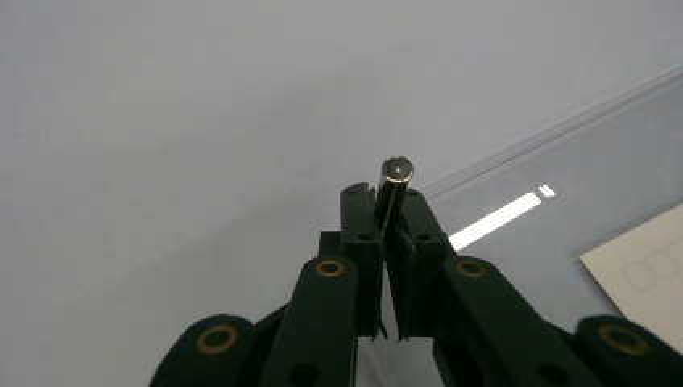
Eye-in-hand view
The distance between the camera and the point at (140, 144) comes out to 155mm.
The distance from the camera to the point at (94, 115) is 163mm.
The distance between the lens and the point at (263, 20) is 192mm.
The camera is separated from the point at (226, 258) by 131mm.
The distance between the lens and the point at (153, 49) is 182mm.
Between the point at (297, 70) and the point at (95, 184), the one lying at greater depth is the point at (297, 70).
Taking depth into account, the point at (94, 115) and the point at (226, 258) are 101mm apart.
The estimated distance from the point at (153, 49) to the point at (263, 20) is 60mm.
